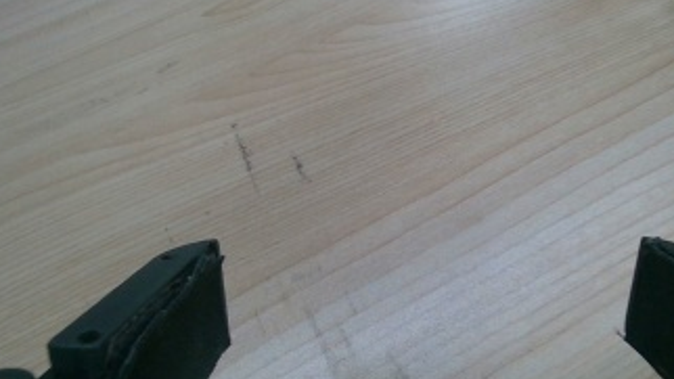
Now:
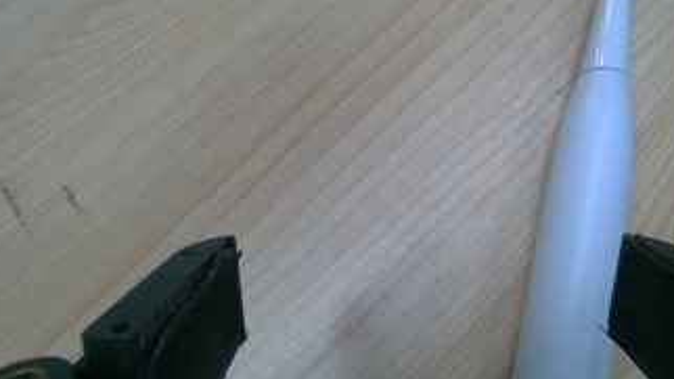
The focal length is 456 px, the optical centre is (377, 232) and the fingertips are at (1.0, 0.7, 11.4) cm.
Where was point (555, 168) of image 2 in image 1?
out of view
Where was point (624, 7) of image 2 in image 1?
out of view
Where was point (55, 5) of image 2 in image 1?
[315, 15]
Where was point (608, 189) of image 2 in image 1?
out of view
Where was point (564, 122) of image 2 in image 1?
out of view
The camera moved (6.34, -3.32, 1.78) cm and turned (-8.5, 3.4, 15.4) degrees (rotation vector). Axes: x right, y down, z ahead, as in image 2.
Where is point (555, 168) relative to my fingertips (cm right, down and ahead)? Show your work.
Match in image 1: out of view, so can't triangulate
Estimated depth ≈ 14.1 cm
Right of the camera = (x - centre x) · depth / focal length = (555 - 377) · 14.1 / 456 = 5.5 cm
Down from the camera = (y - centre y) · depth / focal length = (168 - 232) · 14.1 / 456 = -2.0 cm
From the fingertips = (right, down, depth) - fingertips = (5.5, -2.0, 14.1) - (1.0, 0.7, 11.4) = (4.5, -2.7, 2.7) cm
Would the fingertips close on that exact spot? no
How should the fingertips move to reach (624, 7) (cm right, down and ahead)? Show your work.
Match in image 1: out of view, so can't triangulate
Estimated depth ≈ 15.1 cm
Right of the camera ≈ 8.3 cm
Down from the camera ≈ -7.6 cm
From the fingertips = (right, down, depth) - fingertips = (8.3, -7.6, 15.1) - (1.0, 0.7, 11.4) = (7.3, -8.3, 3.7) cm
Would the fingertips close on that exact spot? no
